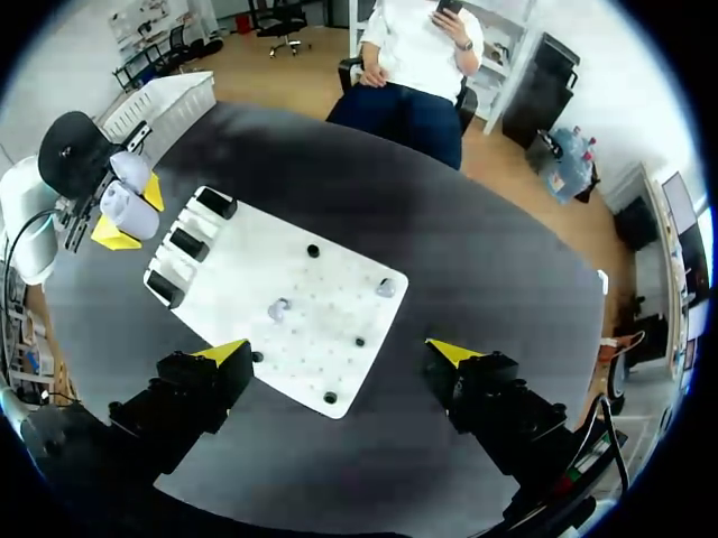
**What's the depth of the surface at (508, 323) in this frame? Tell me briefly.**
About 22.3 centimetres from the camera.

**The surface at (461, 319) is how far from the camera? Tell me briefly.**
22.7 centimetres, roughly.

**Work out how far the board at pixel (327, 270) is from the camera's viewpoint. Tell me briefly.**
Close to 23.8 centimetres.

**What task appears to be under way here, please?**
Handling small pieces on a white board

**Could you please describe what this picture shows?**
A wide-angle view of a dark table with a white board holding small black and pale pieces, robot grippers with yellow tips around it, and a seated person in a white shirt holding a phone.

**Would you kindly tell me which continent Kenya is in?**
Kenya is in Africa.

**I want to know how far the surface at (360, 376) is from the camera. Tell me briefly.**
It's about 20.4 centimetres away.

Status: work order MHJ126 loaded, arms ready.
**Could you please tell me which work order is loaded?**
MHJ126

